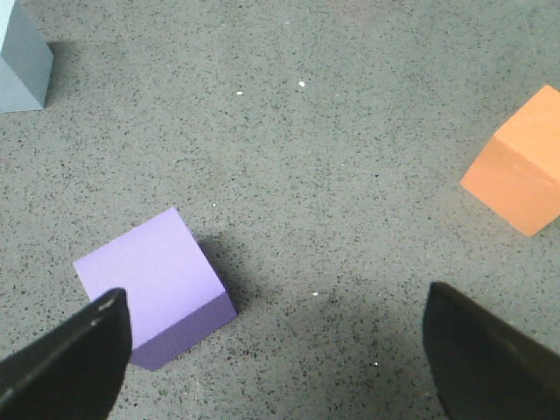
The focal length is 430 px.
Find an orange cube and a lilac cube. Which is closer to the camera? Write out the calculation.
Orange cube: pixel (514, 175), depth ≈ 27.3 cm
Lilac cube: pixel (179, 302), depth ≈ 22.3 cm
Compare the depths: 22.3 < 27.3
Closer: lilac cube
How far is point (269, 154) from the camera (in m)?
0.33
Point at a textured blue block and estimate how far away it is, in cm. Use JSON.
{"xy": [26, 56], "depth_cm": 33.6}
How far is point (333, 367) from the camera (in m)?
0.26
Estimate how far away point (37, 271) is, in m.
0.29
